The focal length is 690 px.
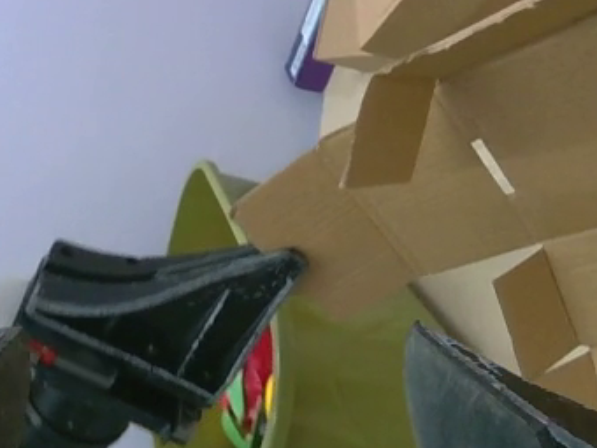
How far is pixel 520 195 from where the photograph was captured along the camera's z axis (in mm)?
279

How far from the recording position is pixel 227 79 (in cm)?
84.5

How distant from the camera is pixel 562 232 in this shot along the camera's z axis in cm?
28.8

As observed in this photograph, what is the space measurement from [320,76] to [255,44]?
0.094 meters

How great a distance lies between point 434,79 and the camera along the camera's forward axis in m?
0.246

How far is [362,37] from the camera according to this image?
0.499 metres

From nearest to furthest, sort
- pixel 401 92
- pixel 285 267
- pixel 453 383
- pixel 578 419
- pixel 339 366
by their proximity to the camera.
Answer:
pixel 578 419
pixel 453 383
pixel 401 92
pixel 285 267
pixel 339 366

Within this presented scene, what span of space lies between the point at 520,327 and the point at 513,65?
109 mm

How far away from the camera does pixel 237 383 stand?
645 mm

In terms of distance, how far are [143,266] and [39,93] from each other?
20.03 inches

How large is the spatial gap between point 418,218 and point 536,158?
5.3cm

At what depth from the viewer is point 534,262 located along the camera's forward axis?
295 millimetres

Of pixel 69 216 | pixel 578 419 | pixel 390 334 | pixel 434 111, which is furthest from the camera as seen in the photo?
pixel 69 216

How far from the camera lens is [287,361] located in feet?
1.339

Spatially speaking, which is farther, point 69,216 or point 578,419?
point 69,216

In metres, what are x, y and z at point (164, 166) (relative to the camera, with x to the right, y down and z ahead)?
(-0.159, -0.068, 0.804)

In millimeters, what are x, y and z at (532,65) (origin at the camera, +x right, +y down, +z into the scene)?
(77, -52, 241)

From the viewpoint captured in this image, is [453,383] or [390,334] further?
[390,334]

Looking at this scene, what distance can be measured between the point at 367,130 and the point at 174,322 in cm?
13.2

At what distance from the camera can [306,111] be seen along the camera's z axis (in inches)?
34.79

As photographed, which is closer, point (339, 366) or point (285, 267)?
point (285, 267)

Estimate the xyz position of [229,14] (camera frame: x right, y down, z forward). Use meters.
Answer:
(-0.087, -0.255, 0.853)

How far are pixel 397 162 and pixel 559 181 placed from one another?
67 mm
